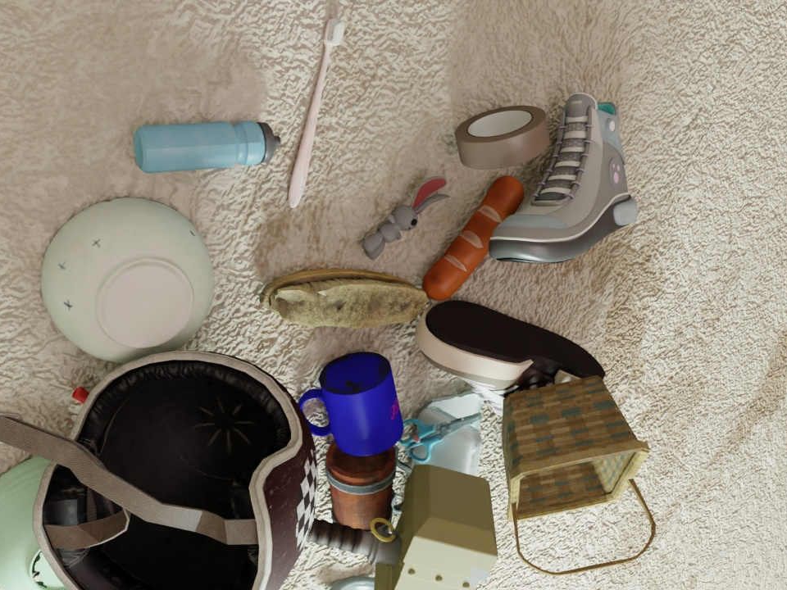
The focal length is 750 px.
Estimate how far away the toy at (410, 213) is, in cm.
79.8
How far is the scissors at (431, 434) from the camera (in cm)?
87.1
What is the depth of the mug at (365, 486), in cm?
88.2
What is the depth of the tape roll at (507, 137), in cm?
78.1
